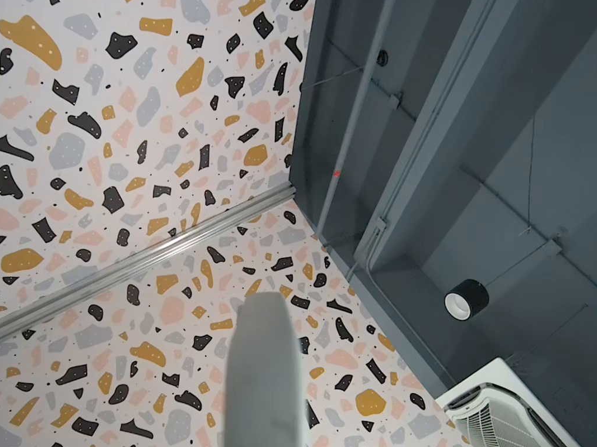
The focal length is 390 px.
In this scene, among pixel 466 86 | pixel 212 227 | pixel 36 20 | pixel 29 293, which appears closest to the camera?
pixel 36 20

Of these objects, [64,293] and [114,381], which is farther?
[64,293]

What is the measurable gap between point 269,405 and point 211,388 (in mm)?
756

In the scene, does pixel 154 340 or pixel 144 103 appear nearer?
pixel 144 103

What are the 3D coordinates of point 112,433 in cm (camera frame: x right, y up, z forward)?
(-34.4, -36.3, 65.5)

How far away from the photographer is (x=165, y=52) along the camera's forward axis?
0.609 m

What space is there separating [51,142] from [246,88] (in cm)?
34.3

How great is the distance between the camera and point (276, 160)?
0.942 meters

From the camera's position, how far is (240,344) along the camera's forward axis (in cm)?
7.4

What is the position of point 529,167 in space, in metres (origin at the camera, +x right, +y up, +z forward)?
(1.388, 0.289, 2.612)

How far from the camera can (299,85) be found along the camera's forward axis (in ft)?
2.742

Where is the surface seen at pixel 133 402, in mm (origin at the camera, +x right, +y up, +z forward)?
(-319, -323, 694)

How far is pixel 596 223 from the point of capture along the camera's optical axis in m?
2.432

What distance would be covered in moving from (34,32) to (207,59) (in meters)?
0.249

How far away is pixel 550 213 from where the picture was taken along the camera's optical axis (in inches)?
102.34

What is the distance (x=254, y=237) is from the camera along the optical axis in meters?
0.951

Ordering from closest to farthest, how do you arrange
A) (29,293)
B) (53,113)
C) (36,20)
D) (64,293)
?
(36,20) < (53,113) < (29,293) < (64,293)

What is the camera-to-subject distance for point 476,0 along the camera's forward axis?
6.930 ft

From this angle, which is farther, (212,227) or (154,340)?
(212,227)

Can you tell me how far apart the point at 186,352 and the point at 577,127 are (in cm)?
244.4

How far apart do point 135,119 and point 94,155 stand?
3.36 inches

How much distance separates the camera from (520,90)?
98.95 inches

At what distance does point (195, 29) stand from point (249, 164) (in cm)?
30.9
